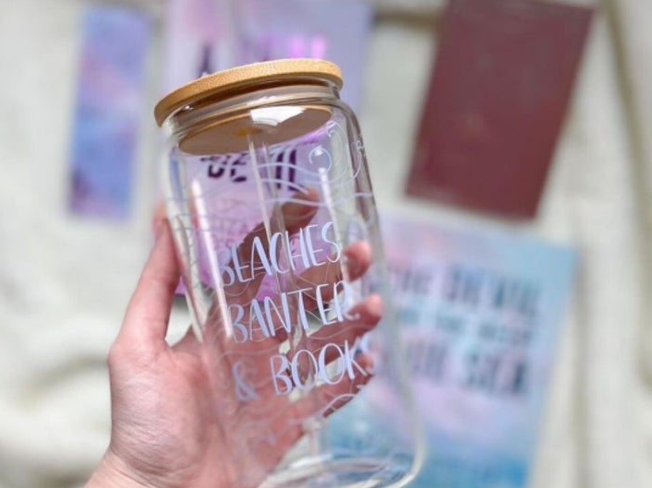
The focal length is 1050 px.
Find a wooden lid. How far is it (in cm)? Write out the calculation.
Position in the image: (248, 80)
Edge pixels: (154, 108), (337, 65)
Size in pixels = √((337 − 154)² + (108 − 65)²) = 188 px
Real size ≈ 6.8 cm
Distance from the camera = focal length × real size / size in pixels = 1050 × 6.8 / 188 = 38.0 cm
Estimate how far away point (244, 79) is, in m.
0.381
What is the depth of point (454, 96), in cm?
53.8
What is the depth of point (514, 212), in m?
0.543
